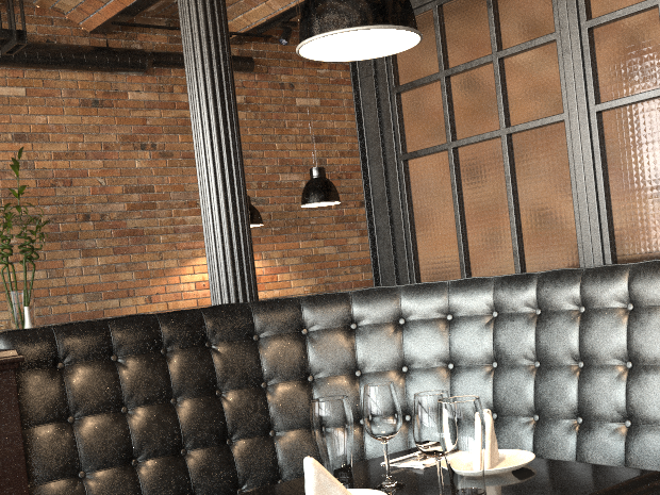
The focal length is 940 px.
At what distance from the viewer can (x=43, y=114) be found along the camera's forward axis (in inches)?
302

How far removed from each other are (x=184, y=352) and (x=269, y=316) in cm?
35

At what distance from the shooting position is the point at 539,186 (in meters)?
3.65

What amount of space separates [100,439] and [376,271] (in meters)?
1.79

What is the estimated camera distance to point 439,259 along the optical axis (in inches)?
163

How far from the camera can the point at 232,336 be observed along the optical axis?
11.0ft

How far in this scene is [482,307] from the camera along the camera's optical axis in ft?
10.7

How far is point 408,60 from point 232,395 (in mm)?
1759

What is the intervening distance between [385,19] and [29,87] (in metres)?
6.16

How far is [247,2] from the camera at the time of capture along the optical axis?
7969 millimetres

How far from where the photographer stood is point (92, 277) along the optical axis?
7.78 metres

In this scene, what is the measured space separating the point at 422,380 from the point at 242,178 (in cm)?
123

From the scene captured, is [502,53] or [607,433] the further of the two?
[502,53]

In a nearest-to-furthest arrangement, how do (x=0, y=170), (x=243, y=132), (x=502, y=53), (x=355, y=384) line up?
(x=355, y=384)
(x=502, y=53)
(x=0, y=170)
(x=243, y=132)

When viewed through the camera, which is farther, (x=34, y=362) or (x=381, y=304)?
(x=381, y=304)

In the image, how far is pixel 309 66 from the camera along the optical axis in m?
9.26

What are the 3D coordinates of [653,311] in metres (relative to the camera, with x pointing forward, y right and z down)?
(2.72, 0.94, 0.19)

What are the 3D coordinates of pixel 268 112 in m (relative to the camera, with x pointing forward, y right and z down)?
(8.96, -0.57, -1.26)

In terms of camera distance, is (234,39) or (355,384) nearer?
(355,384)

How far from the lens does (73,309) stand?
766 cm

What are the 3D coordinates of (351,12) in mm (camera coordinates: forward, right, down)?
(2053, 48, -504)

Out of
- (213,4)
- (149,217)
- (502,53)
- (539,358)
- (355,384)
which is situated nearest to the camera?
(539,358)

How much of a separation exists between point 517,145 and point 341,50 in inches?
62.2
